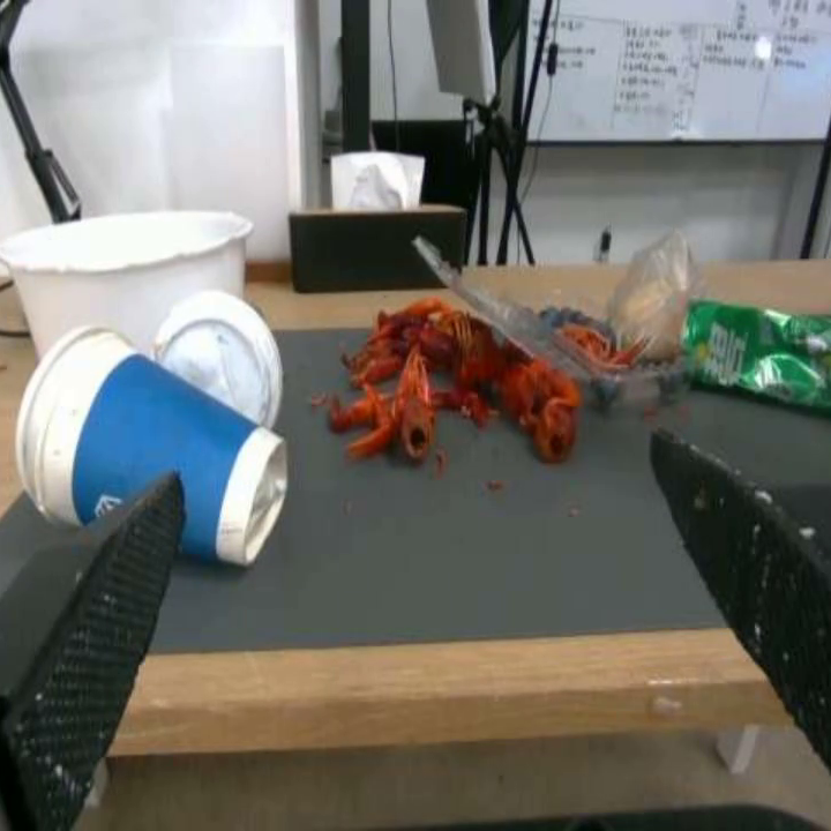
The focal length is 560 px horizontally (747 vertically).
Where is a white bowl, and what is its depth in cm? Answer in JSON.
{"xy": [114, 272], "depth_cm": 43.6}
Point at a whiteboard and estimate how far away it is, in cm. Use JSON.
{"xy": [650, 70], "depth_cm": 238.1}
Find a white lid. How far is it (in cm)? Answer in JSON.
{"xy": [215, 342], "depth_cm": 35.6}
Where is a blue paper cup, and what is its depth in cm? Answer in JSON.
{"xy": [107, 423], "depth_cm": 29.0}
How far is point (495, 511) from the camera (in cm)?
34.6
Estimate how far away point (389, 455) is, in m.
0.401
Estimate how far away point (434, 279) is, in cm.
74.9
